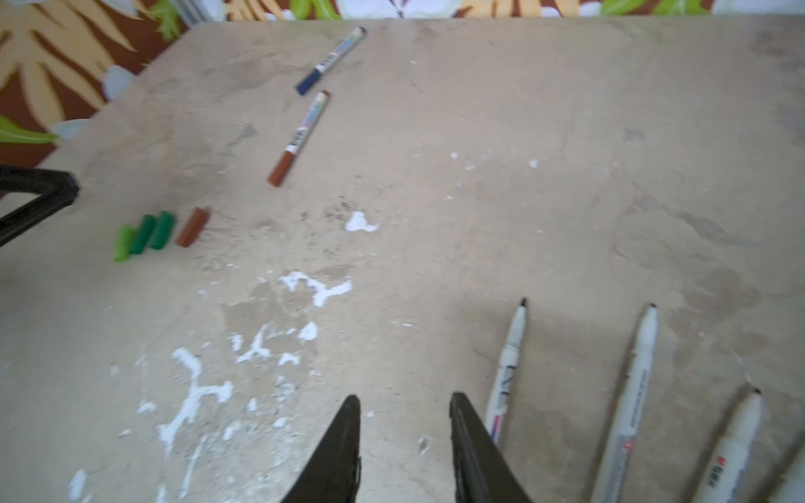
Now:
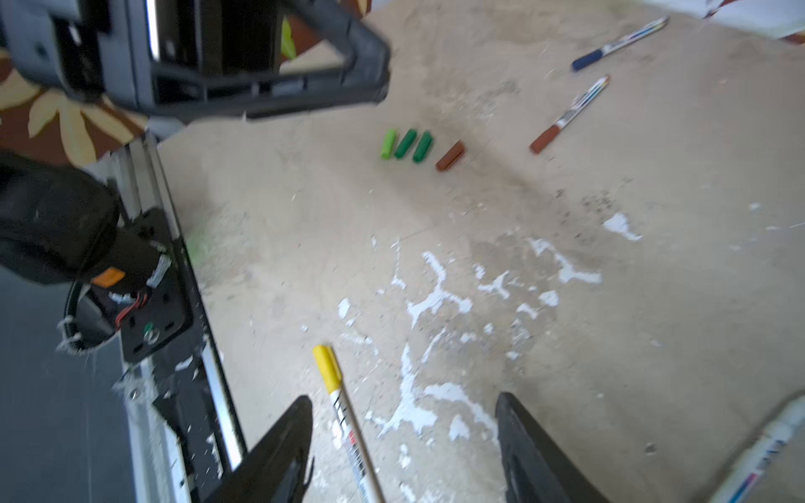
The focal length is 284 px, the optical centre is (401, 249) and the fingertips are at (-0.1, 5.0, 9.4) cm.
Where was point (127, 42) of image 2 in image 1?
out of view
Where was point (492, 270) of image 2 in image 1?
[249, 332]
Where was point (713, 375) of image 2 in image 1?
[456, 328]
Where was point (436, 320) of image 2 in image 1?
[195, 429]
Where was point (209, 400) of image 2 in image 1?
out of view
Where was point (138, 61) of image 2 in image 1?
out of view
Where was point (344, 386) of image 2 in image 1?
out of view
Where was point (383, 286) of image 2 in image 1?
[129, 422]
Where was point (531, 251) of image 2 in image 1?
[286, 289]
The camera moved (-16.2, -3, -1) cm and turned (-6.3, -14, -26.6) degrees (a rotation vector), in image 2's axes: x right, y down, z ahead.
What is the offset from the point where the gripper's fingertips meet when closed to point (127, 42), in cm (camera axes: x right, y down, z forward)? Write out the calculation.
Match in image 1: out of view, so can't triangulate
Estimated depth ~ 8.3 cm
Right of the camera ~ -8.0 cm
Down from the camera ~ -5.7 cm
Offset = (right, down, depth) - fingertips = (-8.0, -5.7, 8.3) - (-0.1, 5.0, 9.4) = (-7.9, -10.7, -1.1) cm
Between the fingers? no
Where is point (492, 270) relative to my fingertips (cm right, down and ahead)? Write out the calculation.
Match in image 1: (249, 332)
Lens distortion: small
With the camera's turn undone = (249, 332) rotated by (6.3, 14, 26.6) degrees = (317, 241)
Disparity in x = 317 - 492 = -175 px
Pixels from centre = 317 - 401 = -84 px
Depth = (focal length * move right - pixels from centre * move ahead) / disparity = (284 * (-16.2) - (-84) * (-1)) / (-175) = (-4600.8 - 84) / (-175) = -4684.8 / (-175) = 26.8 cm
Right of the camera ~ 8.5 cm
Down from the camera ~ 1.8 cm
Offset = (right, down, depth) - fingertips = (8.5, 1.8, 26.8) - (-0.1, 5.0, 9.4) = (8.6, -3.2, 17.4) cm
Between the fingers? no
